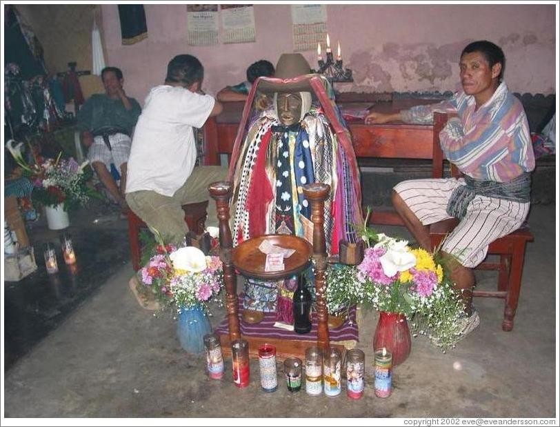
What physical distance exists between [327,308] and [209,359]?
834 mm

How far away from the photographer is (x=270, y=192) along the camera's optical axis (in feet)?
12.9

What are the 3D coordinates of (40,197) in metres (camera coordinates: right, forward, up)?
(-2.71, 6.07, 0.18)

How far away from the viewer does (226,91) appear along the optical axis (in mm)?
5199

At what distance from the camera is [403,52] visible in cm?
693

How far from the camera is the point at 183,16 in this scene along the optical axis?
750 cm

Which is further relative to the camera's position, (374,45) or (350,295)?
(374,45)

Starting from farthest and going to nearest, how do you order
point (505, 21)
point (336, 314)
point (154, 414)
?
point (505, 21) → point (336, 314) → point (154, 414)

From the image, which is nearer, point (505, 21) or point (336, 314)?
point (336, 314)

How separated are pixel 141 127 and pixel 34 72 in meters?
3.99

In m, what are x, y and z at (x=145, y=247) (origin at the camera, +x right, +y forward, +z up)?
(-1.17, 4.65, -0.30)

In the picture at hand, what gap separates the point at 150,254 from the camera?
401 centimetres

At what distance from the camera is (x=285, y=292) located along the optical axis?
392 cm

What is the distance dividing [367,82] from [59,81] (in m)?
4.38

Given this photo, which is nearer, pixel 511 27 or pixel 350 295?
pixel 350 295

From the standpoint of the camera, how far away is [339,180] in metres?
3.80

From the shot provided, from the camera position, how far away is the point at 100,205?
711 centimetres

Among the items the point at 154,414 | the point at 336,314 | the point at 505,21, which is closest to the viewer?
the point at 154,414

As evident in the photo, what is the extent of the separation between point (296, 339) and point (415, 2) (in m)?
4.86

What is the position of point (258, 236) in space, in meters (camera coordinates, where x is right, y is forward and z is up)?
(-0.14, 3.61, -0.15)

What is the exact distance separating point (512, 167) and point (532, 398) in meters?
1.55

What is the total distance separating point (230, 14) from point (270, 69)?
5.84 ft

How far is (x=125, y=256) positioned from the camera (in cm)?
559
